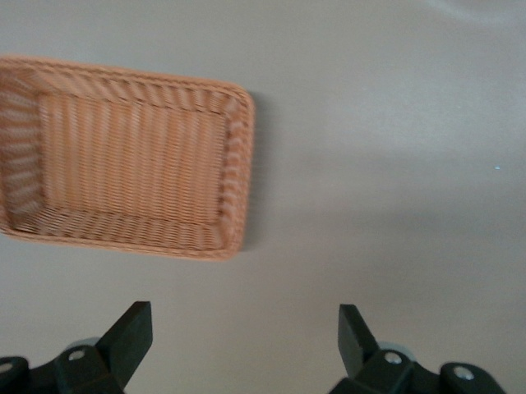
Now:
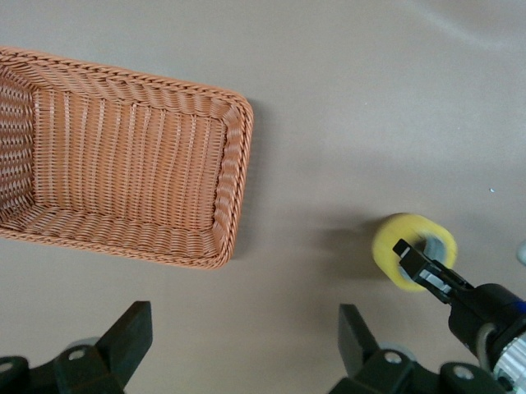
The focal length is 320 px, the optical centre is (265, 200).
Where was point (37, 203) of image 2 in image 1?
[49, 205]
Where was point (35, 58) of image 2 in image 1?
[39, 64]
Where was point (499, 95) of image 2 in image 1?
[498, 72]
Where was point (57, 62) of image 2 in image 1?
[60, 67]
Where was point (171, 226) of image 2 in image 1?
[179, 221]
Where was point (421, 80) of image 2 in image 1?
[418, 61]
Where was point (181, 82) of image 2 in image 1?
[180, 78]
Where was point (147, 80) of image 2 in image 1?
[147, 77]
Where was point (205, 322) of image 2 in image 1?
[219, 314]
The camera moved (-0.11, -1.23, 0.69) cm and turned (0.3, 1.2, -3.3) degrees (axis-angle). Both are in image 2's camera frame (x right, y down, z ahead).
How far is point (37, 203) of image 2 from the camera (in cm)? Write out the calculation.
Match in image 1: (49, 205)
Lens distortion: small
Corrected for the turn = (49, 205) rotated by (-0.3, -1.2, 3.3) degrees = (39, 194)
Parallax in y = 194 - 203 = -9 px, too small to triangulate
Estimated depth ≈ 47.5 cm
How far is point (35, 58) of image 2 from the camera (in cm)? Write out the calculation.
Match in image 1: (39, 64)
Lens distortion: small
Corrected for the turn = (39, 64) rotated by (-0.3, -1.2, 3.3) degrees = (38, 51)
Parallax in y = 51 - 58 = -7 px, too small to triangulate
Estimated depth ≈ 38.8 cm
